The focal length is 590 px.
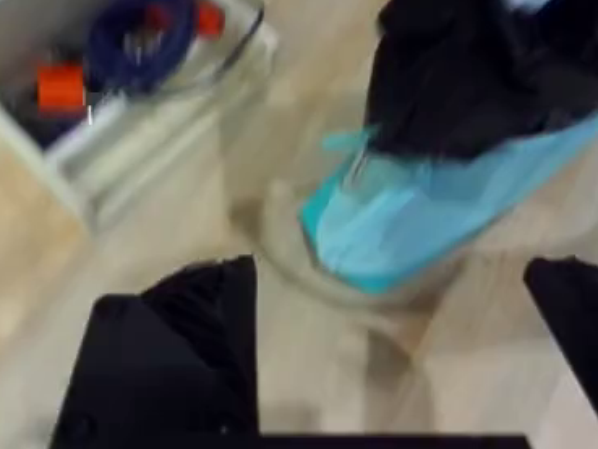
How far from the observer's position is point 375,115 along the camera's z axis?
0.322 metres

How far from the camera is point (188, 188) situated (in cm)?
41.6

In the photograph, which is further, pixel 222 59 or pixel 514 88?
pixel 222 59

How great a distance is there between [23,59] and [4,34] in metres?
0.031

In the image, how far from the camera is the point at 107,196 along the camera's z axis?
39.8cm

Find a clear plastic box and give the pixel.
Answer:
(78, 68)

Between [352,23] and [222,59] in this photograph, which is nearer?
[222,59]

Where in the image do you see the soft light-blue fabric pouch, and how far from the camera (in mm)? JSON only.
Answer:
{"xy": [443, 208], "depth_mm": 365}

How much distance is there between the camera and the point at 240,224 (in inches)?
16.22

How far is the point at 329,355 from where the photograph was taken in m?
0.389

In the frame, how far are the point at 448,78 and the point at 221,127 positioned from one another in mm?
213

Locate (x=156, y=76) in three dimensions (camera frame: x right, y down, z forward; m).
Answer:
(-0.094, -0.097, 0.385)

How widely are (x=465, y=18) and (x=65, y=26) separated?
10.42 inches

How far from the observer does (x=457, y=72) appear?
25.5cm

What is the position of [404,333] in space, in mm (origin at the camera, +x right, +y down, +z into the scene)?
(70, 73, 400)

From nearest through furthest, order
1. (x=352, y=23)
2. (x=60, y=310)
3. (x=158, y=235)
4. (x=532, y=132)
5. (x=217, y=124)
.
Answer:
1. (x=532, y=132)
2. (x=60, y=310)
3. (x=158, y=235)
4. (x=217, y=124)
5. (x=352, y=23)

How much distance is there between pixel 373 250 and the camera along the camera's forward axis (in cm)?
36.4

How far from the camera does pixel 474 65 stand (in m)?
0.250

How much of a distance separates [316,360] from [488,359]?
0.115 meters
